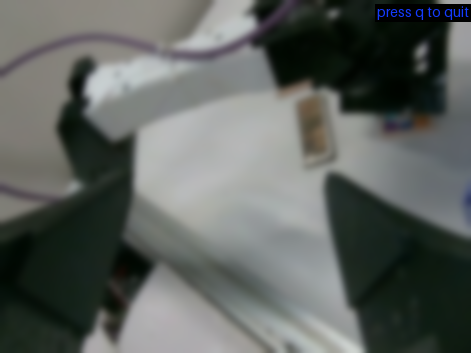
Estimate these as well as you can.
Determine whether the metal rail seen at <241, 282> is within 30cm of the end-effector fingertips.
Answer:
no
